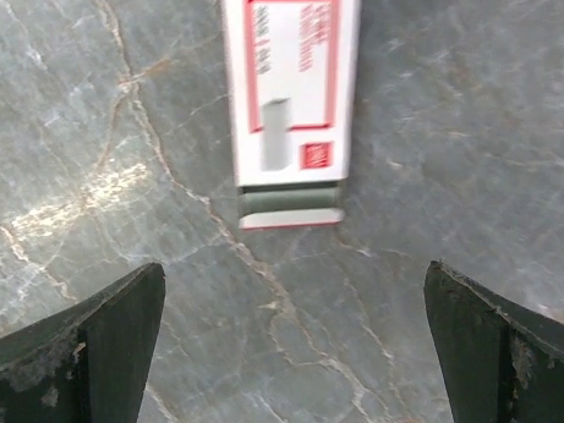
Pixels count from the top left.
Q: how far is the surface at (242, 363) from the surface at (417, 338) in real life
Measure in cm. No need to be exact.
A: 8 centimeters
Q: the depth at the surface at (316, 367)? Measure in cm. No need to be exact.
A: 21 centimeters
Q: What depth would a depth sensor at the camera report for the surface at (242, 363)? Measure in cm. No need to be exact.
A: 21 centimeters
